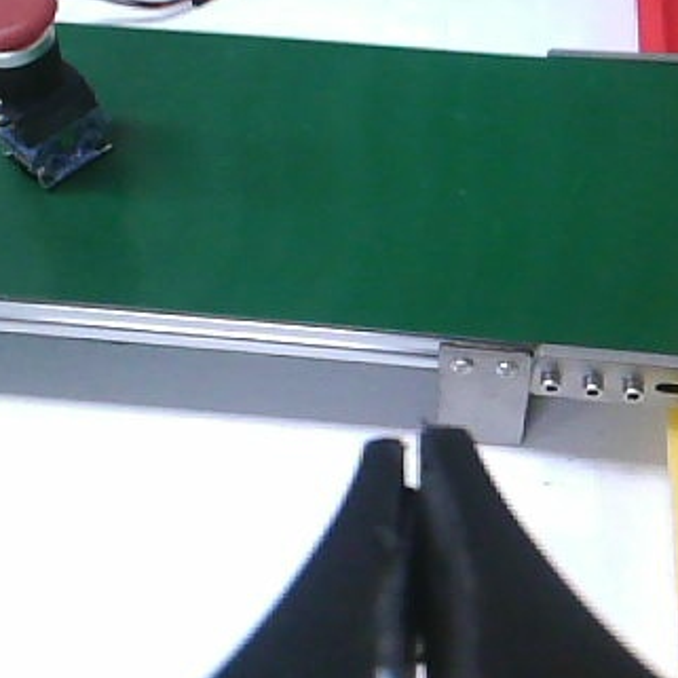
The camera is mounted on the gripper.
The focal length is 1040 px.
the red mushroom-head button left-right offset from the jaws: left: 143 millimetres
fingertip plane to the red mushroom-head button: 260 millimetres
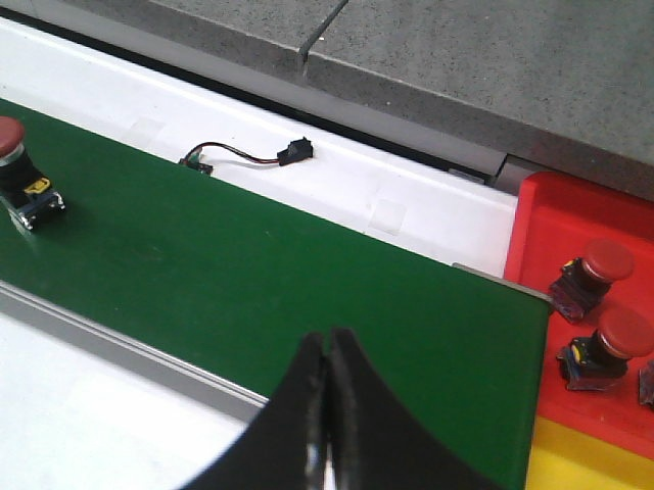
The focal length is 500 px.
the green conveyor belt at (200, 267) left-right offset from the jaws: left: 94 millimetres
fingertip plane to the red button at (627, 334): 209 millimetres
